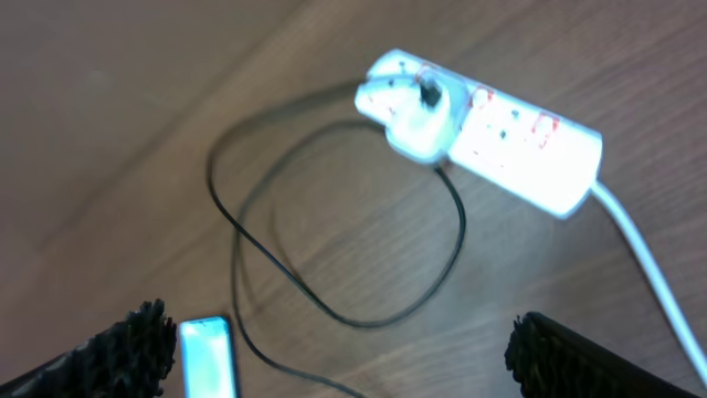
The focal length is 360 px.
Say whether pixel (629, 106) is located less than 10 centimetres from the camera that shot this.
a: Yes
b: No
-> b
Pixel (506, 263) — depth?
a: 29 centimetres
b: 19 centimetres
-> a
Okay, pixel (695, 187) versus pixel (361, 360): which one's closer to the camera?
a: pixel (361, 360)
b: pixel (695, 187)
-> b
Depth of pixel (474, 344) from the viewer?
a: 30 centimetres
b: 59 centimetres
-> a
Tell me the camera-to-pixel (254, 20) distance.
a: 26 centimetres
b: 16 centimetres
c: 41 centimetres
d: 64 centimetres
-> c
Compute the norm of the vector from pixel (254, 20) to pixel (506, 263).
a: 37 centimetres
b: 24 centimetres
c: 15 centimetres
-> a
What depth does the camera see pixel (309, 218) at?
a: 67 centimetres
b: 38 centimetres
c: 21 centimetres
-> b
